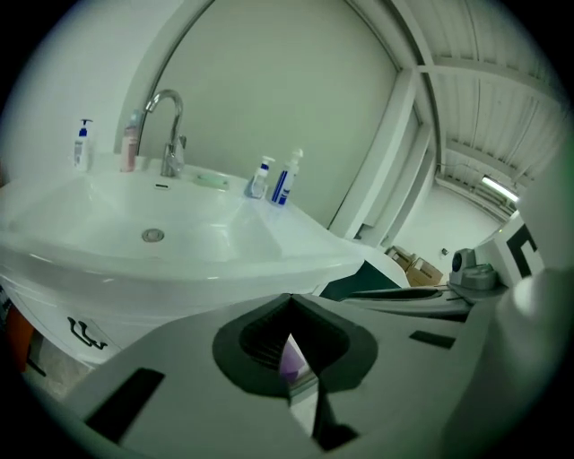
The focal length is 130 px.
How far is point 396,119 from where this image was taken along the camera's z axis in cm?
83.7

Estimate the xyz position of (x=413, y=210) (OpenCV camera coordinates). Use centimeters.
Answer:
(243.7, -35.2, 211.1)

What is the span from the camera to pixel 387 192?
5.383 ft

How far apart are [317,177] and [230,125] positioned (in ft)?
2.21

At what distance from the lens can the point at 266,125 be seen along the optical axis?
2.032 feet

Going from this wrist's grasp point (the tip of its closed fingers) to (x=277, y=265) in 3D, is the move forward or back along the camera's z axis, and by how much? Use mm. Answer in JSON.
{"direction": "forward", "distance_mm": 68}

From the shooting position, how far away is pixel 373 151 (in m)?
1.04

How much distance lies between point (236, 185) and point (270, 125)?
0.42 metres

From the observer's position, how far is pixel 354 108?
0.78 metres

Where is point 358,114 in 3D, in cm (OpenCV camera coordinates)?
(54.6, -90.2, 81.5)

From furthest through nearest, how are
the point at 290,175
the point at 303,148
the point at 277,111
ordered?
the point at 303,148, the point at 277,111, the point at 290,175

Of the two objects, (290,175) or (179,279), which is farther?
(290,175)

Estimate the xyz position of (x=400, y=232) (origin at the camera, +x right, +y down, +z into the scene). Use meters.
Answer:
(2.264, 0.094, 2.307)

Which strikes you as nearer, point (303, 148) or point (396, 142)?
point (303, 148)

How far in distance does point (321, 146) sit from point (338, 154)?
0.19m

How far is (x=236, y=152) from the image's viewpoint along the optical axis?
2.053 ft

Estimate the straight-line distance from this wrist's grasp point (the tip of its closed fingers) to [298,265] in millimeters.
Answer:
86

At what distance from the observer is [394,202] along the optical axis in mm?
1684

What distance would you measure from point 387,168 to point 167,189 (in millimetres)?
1559

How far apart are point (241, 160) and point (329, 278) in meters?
0.70

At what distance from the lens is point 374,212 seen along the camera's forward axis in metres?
1.70

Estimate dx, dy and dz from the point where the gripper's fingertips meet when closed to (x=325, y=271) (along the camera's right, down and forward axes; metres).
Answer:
(0.055, 0.023, 0.119)

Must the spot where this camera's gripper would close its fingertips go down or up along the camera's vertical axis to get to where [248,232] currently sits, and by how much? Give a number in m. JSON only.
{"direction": "up", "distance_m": 0.040}

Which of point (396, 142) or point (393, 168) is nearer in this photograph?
point (396, 142)

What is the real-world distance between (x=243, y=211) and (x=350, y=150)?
1.03 meters

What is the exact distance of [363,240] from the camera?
2024 mm

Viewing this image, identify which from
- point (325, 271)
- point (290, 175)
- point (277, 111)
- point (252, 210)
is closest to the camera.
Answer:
point (325, 271)
